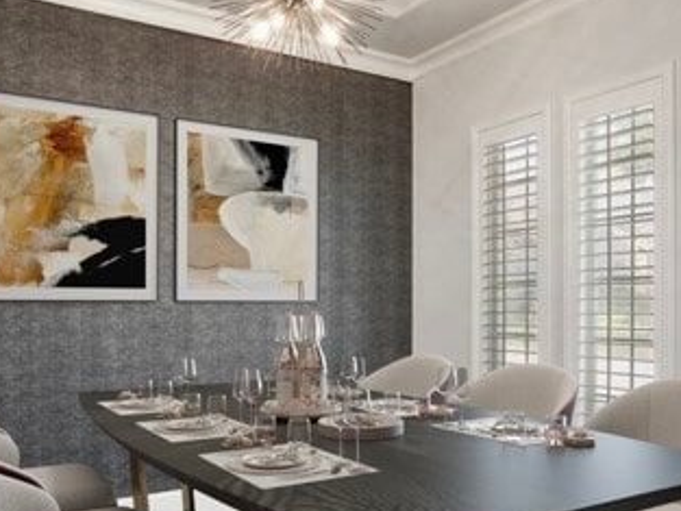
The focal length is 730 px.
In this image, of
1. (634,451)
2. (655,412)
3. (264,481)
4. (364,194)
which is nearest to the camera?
(264,481)

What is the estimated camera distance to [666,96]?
344 centimetres

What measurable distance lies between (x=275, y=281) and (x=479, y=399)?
1804 millimetres

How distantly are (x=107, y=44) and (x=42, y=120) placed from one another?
0.57 meters

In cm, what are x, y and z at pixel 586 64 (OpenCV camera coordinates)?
(128, -98, 388)

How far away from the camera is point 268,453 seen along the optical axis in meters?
1.77

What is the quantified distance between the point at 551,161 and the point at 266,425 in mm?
2566

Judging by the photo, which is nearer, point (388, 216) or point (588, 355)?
point (588, 355)

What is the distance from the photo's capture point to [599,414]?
2.46 m

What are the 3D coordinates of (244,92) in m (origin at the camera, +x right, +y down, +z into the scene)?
(-0.57, -0.96, 4.46)

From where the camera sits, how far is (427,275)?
496cm

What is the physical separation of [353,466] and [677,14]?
2.83m

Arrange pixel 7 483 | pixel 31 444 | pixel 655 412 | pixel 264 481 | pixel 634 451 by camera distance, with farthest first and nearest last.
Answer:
pixel 31 444, pixel 655 412, pixel 634 451, pixel 264 481, pixel 7 483

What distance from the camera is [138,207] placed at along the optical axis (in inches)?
158

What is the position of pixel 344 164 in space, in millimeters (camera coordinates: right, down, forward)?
(29, -585, 4827)

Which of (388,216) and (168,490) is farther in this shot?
(388,216)

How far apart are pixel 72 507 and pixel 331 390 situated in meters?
1.03

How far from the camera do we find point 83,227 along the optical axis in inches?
151

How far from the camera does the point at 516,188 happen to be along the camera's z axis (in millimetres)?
4280

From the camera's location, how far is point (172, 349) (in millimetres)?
4078

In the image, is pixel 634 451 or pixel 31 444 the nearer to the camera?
pixel 634 451

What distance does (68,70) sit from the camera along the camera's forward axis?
3889 millimetres

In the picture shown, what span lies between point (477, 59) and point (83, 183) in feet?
8.07
